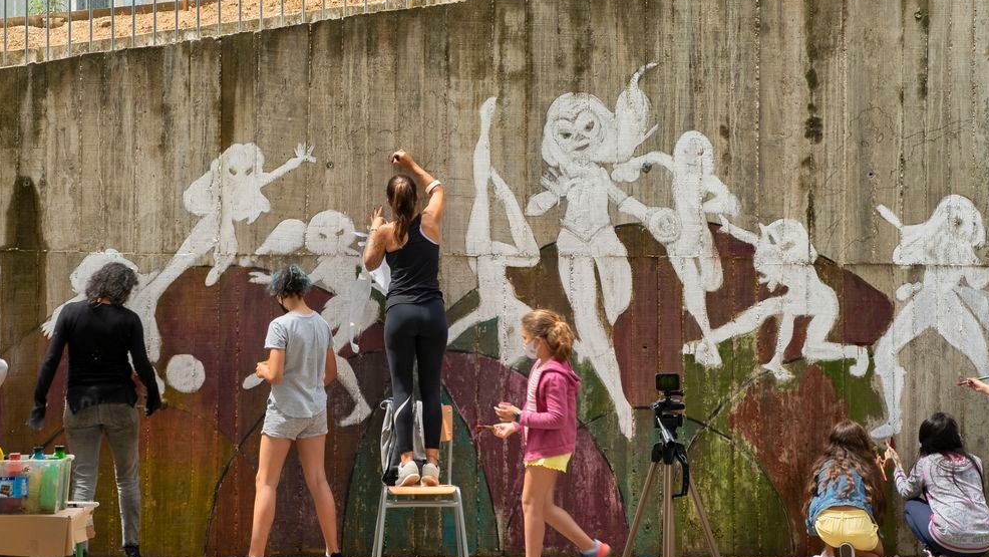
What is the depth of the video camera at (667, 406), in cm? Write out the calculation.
Edges: (669, 372), (669, 439)
Real span ≈ 29.4 cm
Span in the image = 439 - 372 = 67 px
Focal length ≈ 1520 px
Depth = focal length * real span / span in the image = 1520 * 29.4 / 67 = 667.0 cm
